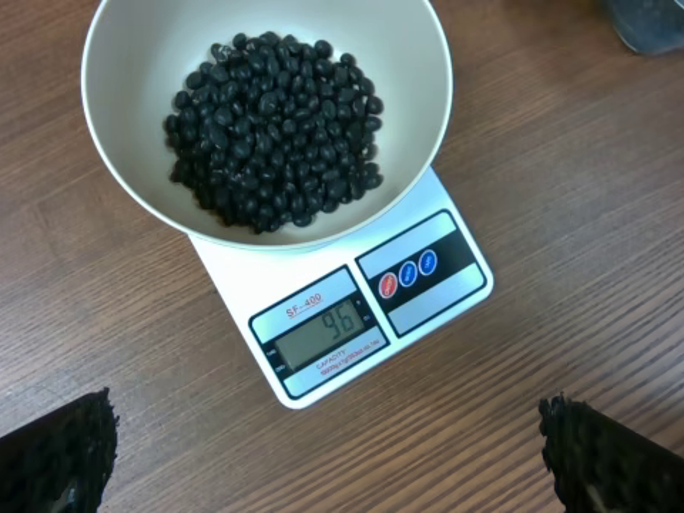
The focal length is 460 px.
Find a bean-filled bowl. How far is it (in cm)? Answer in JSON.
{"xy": [154, 37], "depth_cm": 24.3}
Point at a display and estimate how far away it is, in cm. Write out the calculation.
Location: (337, 325)
Edge pixels: (283, 355), (357, 313)
Size in pixels = √((357 − 283)² + (355 − 313)²) = 85 px
Actual size ≈ 5.1 cm
Depth = focal length × actual size ÷ size in pixels = 460 × 5.1 ÷ 85 = 27.6 cm
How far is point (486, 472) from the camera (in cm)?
28.9
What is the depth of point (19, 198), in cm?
29.4
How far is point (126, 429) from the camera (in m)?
0.277
